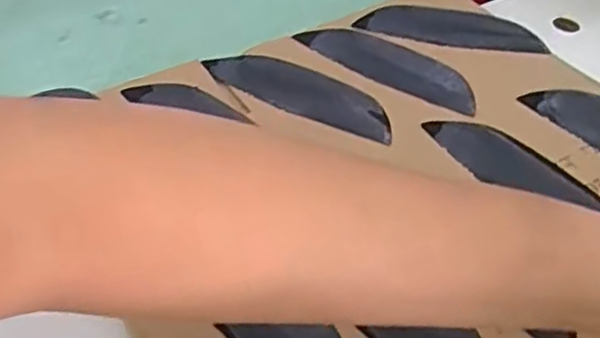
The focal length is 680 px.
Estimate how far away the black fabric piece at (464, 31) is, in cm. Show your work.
Edge pixels: (353, 24), (541, 41)
Actual span ≈ 14.4 cm
Span in pixels = sqrt((541 - 353)^2 + (41 - 24)^2) = 189 px
Distance = focal length * actual span / span in pixels = 680 * 14.4 / 189 = 51.8 cm
